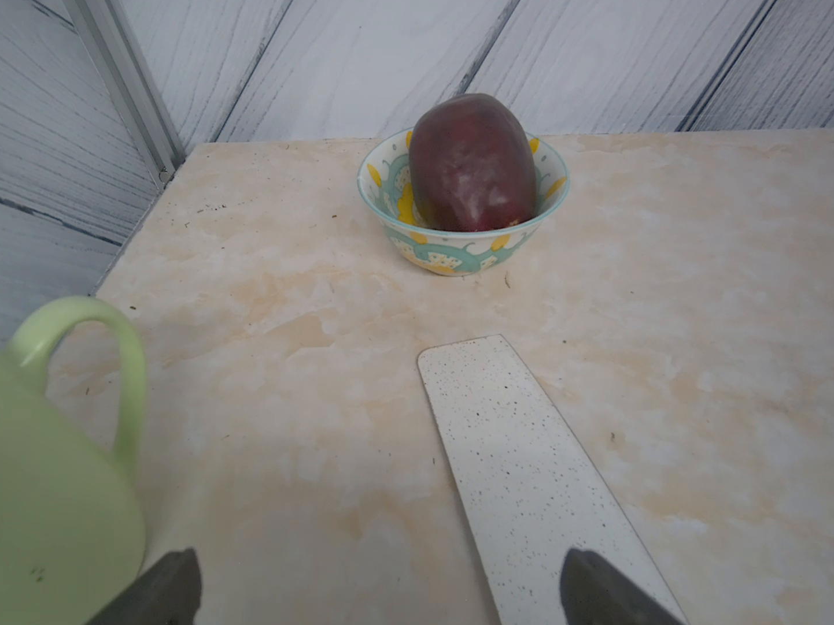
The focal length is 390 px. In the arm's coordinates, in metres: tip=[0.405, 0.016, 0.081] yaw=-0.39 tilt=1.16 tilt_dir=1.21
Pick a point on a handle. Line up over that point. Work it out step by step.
Handle: pixel (59, 315)
Going straight down, the gripper lands at: (373, 598)
Error right in the image: about -0.089 m
Error up in the image: about 0.055 m
Image right, in the arm's axes = (cos(yaw), sin(yaw)) = (cos(-0.39), sin(-0.39)) = (0.925, -0.380)
Image up, in the arm's axes = (-sin(yaw), cos(yaw)) = (0.380, 0.925)
Move = error right * image right + error up * image up = -0.089 * (0.925, -0.380) + 0.055 * (0.380, 0.925) = (-0.061, 0.085) m
Target = tip + move = (0.405, 0.016) + (-0.061, 0.085) = (0.344, 0.101) m
Length of the move = sqrt((-0.061)^2 + 0.085^2) = 0.105 m
Lined up before moving (within 0.02 m)? 0.105 >= 0.02, so no
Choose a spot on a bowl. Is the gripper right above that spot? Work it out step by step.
Bowl: pixel (445, 252)
Going straight down, the gripper lands at: (373, 598)
Error right in the image: about 0.044 m
Error up in the image: about 0.147 m
Image right, in the arm's axes = (cos(yaw), sin(yaw)) = (cos(-0.39), sin(-0.39)) = (0.925, -0.380)
Image up, in the arm's axes = (-sin(yaw), cos(yaw)) = (0.380, 0.925)
Move = error right * image right + error up * image up = 0.044 * (0.925, -0.380) + 0.147 * (0.380, 0.925) = (0.097, 0.119) m
Target = tip + move = (0.405, 0.016) + (0.097, 0.119) = (0.502, 0.135) m
Length of the move = sqrt(0.097^2 + 0.119^2) = 0.154 m
Lined up (within 0.02 m)? 0.154 >= 0.02, so no
